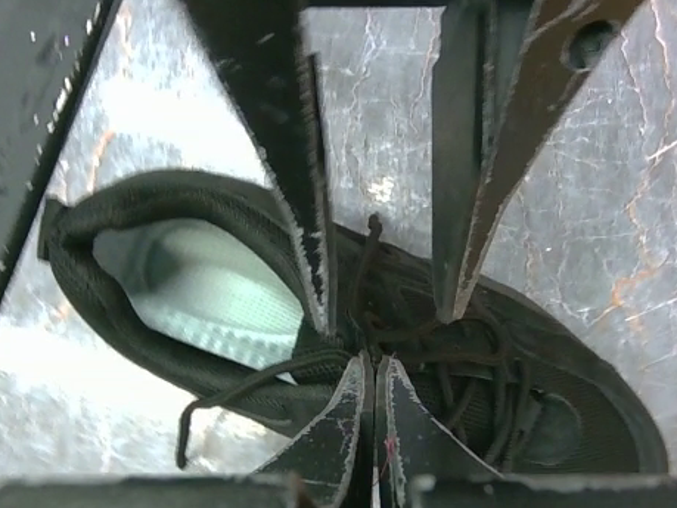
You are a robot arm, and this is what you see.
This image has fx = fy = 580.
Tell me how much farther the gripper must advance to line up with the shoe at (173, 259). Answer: 8.6 centimeters
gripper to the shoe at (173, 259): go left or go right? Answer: left
